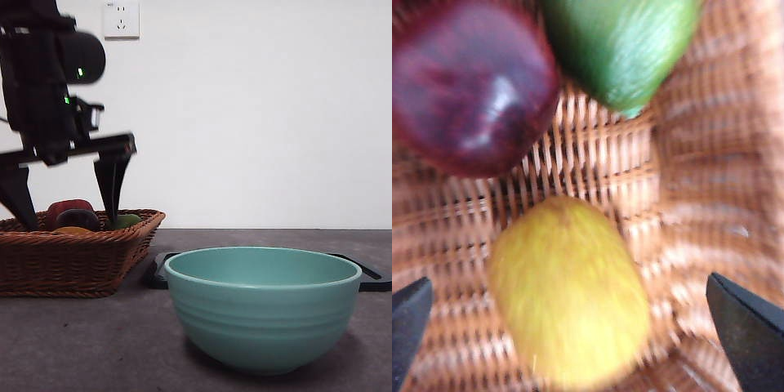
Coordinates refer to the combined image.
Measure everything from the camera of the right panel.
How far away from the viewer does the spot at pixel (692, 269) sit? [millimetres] approx. 171 mm
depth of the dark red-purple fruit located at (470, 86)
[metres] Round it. approx. 0.10 m
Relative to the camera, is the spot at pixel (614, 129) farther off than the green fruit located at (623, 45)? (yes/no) yes
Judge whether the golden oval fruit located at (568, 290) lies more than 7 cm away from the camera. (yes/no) yes
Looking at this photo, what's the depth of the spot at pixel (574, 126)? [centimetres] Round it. approx. 17 cm
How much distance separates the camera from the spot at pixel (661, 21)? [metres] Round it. approx. 0.12 m
